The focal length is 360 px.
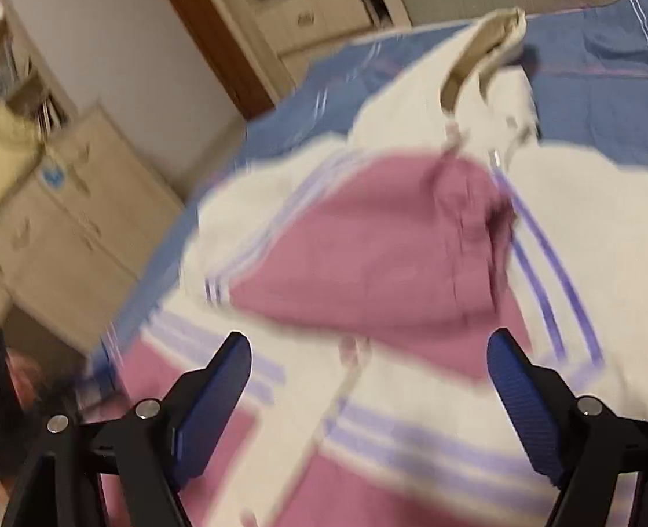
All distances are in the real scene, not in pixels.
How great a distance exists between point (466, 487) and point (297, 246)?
0.23 meters

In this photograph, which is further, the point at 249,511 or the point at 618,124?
the point at 618,124

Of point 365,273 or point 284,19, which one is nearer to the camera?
point 365,273

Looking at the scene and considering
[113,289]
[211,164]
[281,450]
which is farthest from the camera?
[211,164]

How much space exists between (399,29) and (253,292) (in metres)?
0.88

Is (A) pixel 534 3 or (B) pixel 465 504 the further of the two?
(A) pixel 534 3

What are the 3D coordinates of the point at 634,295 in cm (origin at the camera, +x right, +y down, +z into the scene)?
(19.8, 2.5, 16.6)

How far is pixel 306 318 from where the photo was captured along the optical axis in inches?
11.28

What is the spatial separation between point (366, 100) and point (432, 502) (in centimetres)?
56.2

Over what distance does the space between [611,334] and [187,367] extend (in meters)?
0.37

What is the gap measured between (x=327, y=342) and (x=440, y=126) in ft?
0.81

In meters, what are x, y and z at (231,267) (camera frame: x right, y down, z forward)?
(-0.098, 0.005, 0.369)

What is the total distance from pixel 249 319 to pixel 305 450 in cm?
15.0

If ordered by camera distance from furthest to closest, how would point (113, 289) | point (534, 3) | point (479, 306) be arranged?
point (113, 289), point (534, 3), point (479, 306)

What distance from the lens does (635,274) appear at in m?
0.17

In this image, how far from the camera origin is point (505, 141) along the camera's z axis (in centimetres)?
30.2

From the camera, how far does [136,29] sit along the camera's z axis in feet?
5.02

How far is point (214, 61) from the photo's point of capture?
76.44 inches

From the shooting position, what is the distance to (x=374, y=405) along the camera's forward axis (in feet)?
0.79

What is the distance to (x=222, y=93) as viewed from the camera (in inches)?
83.77

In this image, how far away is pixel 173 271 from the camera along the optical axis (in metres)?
0.50

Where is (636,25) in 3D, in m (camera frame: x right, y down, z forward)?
(0.541, -0.424, 0.338)

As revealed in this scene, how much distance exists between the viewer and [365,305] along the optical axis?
0.831 ft
